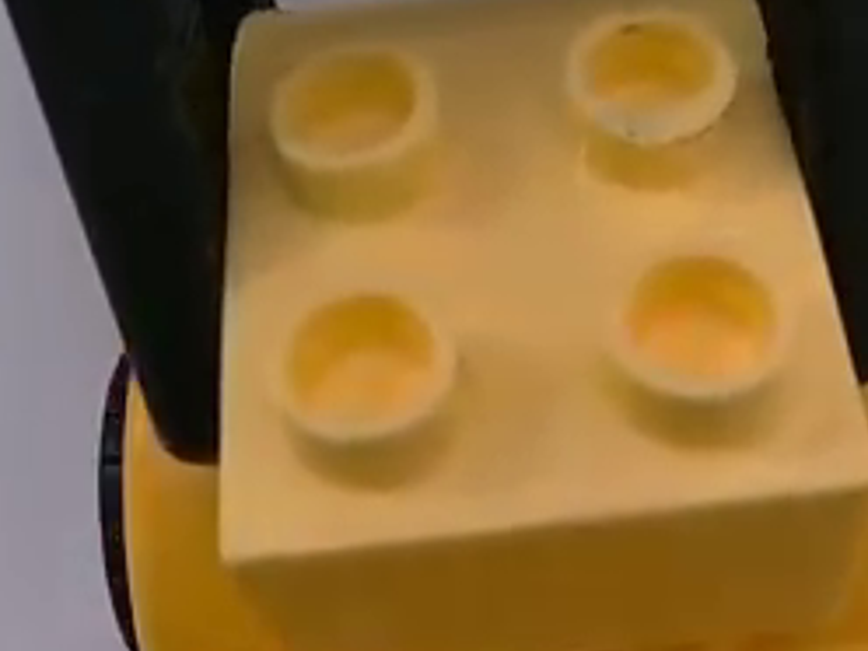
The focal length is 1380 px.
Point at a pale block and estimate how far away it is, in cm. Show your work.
Position in the image: (537, 302)
Edge pixels: (227, 359), (832, 290)
Span in the image = sqrt((832 - 227)^2 + (359 - 290)^2) = 609 px
Actual span: about 3.2 cm
Depth = focal length * actual span / span in the image = 1380 * 3.2 / 609 = 7.3 cm
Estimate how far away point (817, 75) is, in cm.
7.5
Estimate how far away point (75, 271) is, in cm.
14.1
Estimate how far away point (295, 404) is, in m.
0.069
